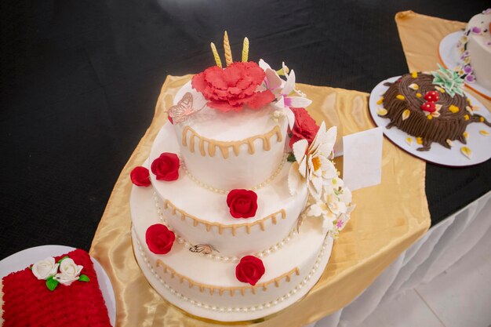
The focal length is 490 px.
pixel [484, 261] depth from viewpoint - 56.6 inches.
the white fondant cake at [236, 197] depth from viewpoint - 29.6 inches.
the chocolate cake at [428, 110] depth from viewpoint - 44.8 inches.
